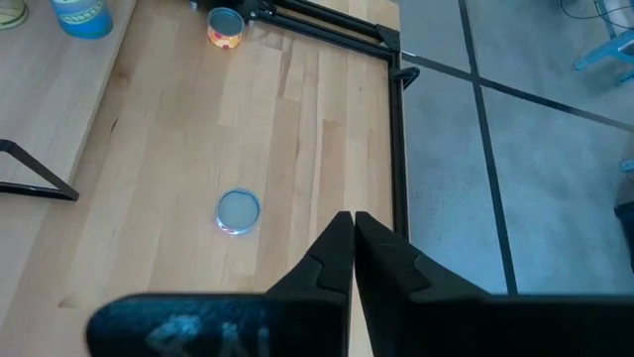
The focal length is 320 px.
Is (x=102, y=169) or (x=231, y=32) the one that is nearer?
(x=102, y=169)

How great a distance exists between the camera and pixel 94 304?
40.3cm

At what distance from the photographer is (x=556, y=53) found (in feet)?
8.872

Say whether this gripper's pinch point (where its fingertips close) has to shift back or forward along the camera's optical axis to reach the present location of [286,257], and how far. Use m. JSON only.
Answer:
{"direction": "forward", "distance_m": 0.398}

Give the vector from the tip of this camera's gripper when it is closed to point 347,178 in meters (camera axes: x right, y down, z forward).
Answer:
(0.045, -0.014, 0.483)

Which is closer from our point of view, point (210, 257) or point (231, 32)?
point (210, 257)

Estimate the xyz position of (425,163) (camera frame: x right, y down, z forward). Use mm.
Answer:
(607, -75, 1794)

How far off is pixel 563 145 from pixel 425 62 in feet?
3.994

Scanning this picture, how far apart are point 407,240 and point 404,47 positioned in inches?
71.23

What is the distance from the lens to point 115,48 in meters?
0.476

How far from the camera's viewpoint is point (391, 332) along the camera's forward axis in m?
0.069

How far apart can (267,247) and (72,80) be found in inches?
14.18

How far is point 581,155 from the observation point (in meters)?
2.350

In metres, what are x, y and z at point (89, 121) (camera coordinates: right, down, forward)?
(-0.305, -0.074, 0.429)

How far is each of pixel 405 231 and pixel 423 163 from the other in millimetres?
1293

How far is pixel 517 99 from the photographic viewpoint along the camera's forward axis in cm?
229.8

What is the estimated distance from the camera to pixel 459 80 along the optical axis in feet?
7.009

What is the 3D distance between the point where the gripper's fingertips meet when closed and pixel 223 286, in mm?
406

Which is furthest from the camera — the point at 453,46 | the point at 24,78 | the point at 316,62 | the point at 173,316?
the point at 453,46

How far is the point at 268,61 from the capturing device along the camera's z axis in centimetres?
61.9

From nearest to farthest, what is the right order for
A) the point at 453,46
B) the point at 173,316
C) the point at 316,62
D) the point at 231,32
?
the point at 173,316, the point at 231,32, the point at 316,62, the point at 453,46

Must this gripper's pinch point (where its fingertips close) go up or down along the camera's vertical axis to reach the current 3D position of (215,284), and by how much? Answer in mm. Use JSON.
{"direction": "down", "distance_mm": 135}

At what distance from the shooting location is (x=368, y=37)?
2.396ft

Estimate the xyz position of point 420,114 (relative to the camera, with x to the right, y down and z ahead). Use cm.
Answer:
(61.6, -36.7, 190.7)

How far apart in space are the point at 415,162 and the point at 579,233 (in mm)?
1264

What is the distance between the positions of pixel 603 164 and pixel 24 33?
10.612 feet

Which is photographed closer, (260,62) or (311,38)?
(260,62)
